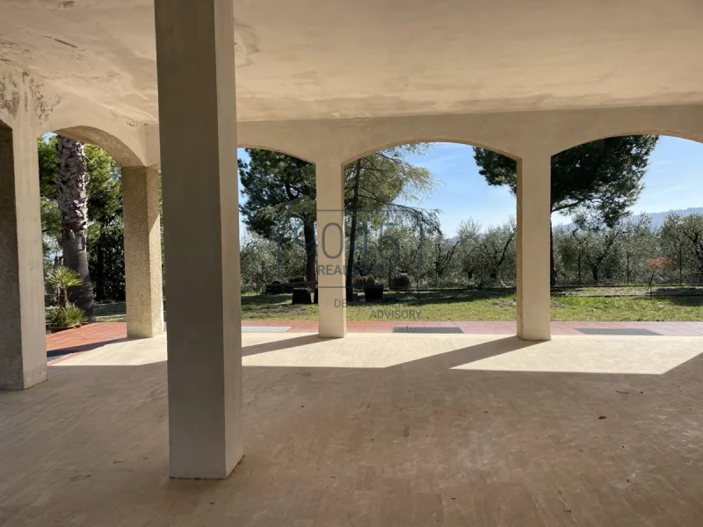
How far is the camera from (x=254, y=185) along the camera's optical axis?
15.6 meters

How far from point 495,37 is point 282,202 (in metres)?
11.3

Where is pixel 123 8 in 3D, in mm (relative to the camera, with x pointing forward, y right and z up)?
(3648, -1809, 2026)

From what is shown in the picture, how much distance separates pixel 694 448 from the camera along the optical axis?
10.4 feet

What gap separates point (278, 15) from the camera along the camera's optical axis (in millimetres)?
3805

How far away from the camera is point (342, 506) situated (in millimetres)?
2510

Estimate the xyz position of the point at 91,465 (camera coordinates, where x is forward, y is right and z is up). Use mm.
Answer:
(3055, -1725, -1340)

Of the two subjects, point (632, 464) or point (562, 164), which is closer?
point (632, 464)

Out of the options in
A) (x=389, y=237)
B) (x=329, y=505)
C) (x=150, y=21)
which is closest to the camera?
(x=329, y=505)

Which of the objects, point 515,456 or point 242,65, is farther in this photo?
point 242,65

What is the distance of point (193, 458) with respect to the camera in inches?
110

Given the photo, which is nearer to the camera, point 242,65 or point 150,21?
point 150,21

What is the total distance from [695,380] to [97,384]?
250 inches

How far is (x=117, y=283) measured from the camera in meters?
14.4

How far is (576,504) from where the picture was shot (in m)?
2.50

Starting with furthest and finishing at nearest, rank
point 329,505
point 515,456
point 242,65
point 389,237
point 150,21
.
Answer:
1. point 389,237
2. point 242,65
3. point 150,21
4. point 515,456
5. point 329,505

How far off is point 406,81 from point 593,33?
1977mm

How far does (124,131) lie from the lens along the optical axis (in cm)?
676

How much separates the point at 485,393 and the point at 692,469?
6.02 ft

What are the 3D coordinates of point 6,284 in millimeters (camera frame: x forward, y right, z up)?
(4824, -3619, -217)

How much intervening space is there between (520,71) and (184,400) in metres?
4.77

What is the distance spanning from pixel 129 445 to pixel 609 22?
5.19m

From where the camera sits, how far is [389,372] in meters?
5.31
